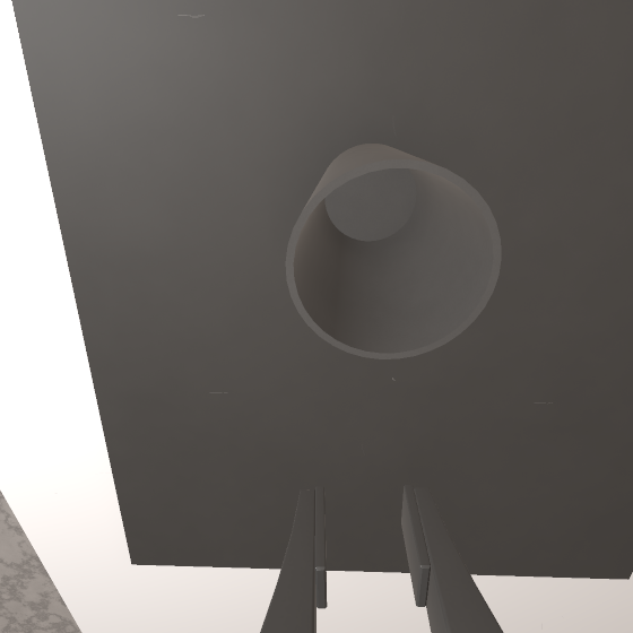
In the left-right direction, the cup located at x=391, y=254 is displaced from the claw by 1 inch to the right.
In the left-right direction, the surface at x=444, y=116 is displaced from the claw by 2 inches to the right.
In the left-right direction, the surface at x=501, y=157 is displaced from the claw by 3 inches to the right.
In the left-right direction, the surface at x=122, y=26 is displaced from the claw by 4 inches to the left.
